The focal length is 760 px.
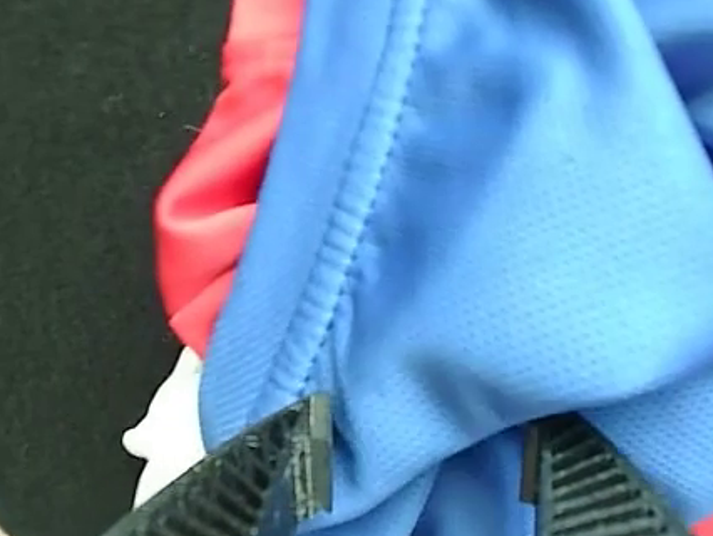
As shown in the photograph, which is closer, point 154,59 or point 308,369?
point 308,369

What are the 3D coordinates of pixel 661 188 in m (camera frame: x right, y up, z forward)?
(0.042, 0.011, 0.104)

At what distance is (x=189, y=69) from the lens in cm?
23.8

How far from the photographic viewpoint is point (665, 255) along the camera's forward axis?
104 millimetres

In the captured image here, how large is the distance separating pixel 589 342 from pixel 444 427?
29mm

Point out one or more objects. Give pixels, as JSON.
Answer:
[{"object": "blue mesh shirt", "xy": [588, 226]}]

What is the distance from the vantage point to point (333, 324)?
136mm

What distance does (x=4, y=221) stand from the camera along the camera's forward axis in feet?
0.86

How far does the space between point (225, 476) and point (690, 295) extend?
69 mm

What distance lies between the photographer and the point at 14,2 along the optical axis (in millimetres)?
265

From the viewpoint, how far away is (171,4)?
24.0cm

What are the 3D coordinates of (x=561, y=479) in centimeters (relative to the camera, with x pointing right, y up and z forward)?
(2.8, -2.9, 10.4)

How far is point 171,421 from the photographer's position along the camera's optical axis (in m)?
0.22

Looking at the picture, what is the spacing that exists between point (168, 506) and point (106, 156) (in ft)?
0.57

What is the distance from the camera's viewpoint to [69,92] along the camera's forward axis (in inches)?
10.01

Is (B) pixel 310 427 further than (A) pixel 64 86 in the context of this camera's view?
No

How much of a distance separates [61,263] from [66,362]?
32 millimetres

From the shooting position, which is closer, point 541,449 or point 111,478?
point 541,449
